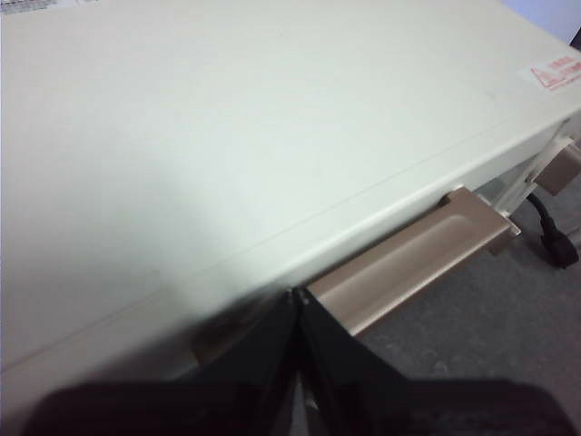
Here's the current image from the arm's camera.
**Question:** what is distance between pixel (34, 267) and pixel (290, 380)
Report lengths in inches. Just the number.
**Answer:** 3.5

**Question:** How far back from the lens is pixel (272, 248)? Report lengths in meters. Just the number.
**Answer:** 0.144

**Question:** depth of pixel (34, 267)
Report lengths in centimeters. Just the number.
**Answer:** 13.1

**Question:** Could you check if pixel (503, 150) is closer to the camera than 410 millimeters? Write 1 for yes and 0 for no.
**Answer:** 1

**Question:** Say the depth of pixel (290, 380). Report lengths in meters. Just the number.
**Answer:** 0.107

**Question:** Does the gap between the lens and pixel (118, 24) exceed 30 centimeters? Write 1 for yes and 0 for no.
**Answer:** 0

